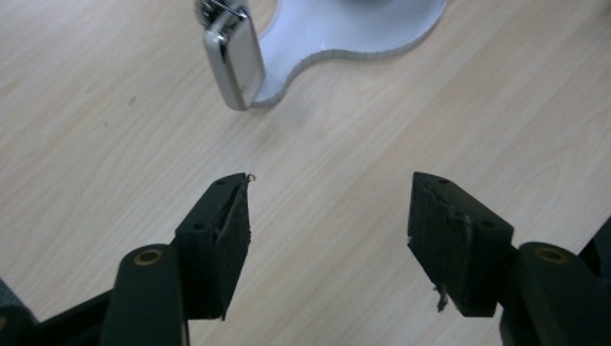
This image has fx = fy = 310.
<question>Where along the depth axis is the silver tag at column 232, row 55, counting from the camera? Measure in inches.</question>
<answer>8.2 inches.</answer>
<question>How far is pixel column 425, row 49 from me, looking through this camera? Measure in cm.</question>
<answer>30.3 centimeters.</answer>
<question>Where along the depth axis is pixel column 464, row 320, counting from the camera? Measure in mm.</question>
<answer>269 millimeters.</answer>
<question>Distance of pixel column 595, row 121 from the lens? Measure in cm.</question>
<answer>29.5 centimeters.</answer>
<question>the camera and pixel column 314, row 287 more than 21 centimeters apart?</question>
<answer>Yes.</answer>
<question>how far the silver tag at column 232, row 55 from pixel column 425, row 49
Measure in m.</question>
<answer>0.195 meters.</answer>
